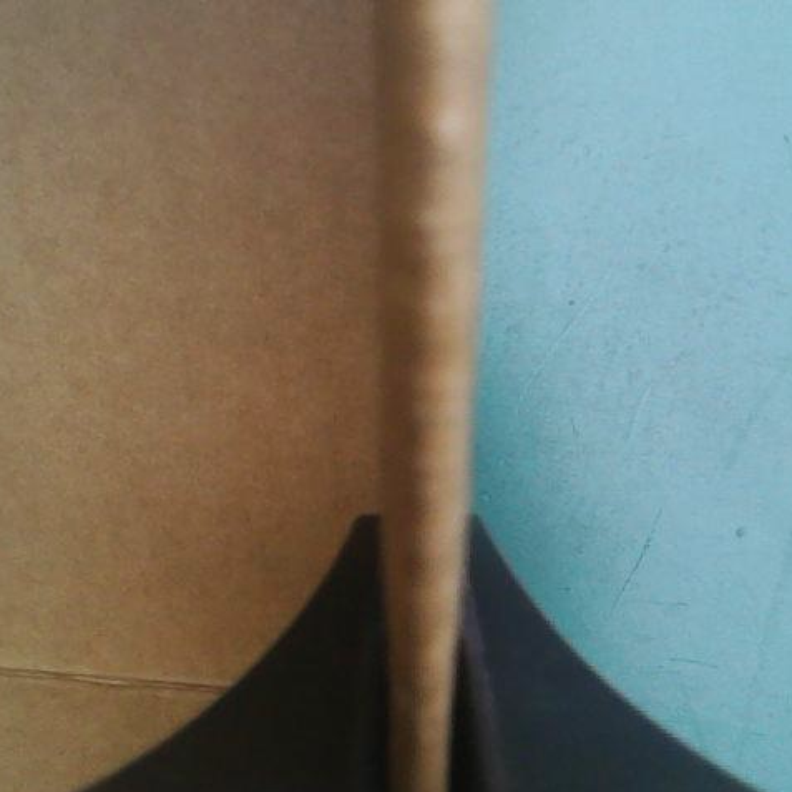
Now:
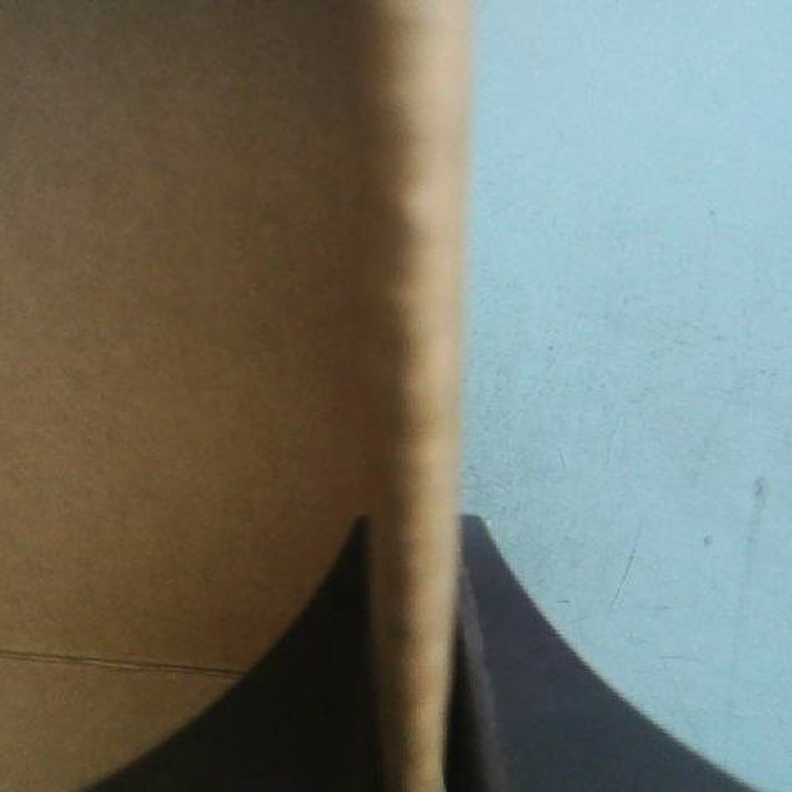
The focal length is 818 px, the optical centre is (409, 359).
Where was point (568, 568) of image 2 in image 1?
[572, 553]
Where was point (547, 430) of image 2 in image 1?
[560, 397]
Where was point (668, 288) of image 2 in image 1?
[721, 231]
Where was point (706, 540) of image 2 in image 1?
[738, 531]
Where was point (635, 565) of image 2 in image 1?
[650, 554]
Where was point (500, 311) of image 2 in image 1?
[516, 259]
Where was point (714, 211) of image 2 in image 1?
[790, 136]
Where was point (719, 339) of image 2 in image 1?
[780, 294]
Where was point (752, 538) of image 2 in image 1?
out of view
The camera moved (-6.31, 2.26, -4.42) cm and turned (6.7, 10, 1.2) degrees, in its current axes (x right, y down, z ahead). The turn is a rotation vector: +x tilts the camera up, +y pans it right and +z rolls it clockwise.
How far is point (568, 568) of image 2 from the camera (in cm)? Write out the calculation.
Same point in image 1: (572, 553)
Lens distortion: small
With the camera's turn undone = (572, 553) rotated by (-6.7, -10, -1.2) degrees = (435, 651)
Disparity in x = 435 - 568 = -133 px
Pixels from centre = 435 - 409 = 26 px
Depth = (focal length · move right - pixels from centre · move ahead) / disparity = (818 · (-6.31) - 26 · (-4.42)) / (-133) = (-5161.58 - (-114.92)) / (-133) = -5046.66 / (-133) = 37.9 cm
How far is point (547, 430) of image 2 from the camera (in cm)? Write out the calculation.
Same point in image 1: (560, 397)
Lens distortion: small
With the camera's turn undone = (560, 397) rotated by (-6.7, -10, -1.2) degrees = (418, 491)
Disparity in x = 418 - 547 = -129 px
Pixels from centre = 418 - 409 = 9 px
Depth = (focal length · move right - pixels from centre · move ahead) / disparity = (818 · (-6.31) - 9 · (-4.42)) / (-129) = (-5161.58 - (-39.78)) / (-129) = -5121.8 / (-129) = 39.7 cm
